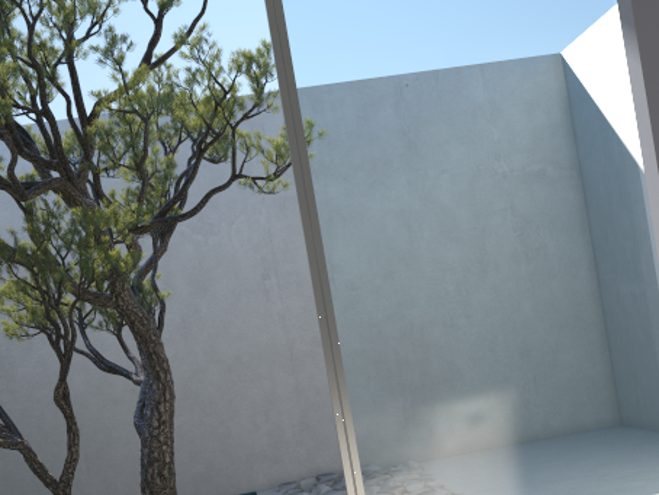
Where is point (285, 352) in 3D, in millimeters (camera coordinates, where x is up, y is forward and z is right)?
(-739, 9067, -311)

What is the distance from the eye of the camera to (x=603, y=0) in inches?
133

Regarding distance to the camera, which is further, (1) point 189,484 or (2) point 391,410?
(1) point 189,484

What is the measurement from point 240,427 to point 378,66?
5997 millimetres

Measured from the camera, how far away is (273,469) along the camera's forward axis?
29.5 ft

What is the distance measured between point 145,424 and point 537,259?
10.4 feet

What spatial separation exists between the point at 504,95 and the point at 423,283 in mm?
530

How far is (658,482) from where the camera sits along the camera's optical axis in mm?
3270

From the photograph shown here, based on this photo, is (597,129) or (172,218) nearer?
(597,129)

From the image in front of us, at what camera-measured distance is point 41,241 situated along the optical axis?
564cm

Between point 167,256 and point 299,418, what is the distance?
4.79ft

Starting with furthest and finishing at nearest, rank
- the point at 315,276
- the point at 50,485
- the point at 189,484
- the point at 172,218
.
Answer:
the point at 189,484, the point at 50,485, the point at 172,218, the point at 315,276

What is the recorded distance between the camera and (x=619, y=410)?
328 centimetres

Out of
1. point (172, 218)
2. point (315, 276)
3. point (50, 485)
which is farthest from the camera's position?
point (50, 485)

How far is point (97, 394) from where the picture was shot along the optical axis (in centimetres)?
892

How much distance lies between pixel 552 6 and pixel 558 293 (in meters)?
0.74

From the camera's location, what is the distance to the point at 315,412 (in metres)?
9.04

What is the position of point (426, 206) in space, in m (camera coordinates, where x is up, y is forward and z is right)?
(0.10, 3.28, 0.25)

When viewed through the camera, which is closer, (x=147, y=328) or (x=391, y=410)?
(x=391, y=410)

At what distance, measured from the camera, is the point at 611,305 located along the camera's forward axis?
3.30 m

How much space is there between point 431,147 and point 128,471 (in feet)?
20.0

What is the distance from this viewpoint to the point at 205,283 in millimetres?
9057

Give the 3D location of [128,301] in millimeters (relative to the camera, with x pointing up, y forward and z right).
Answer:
(-257, 6118, -942)
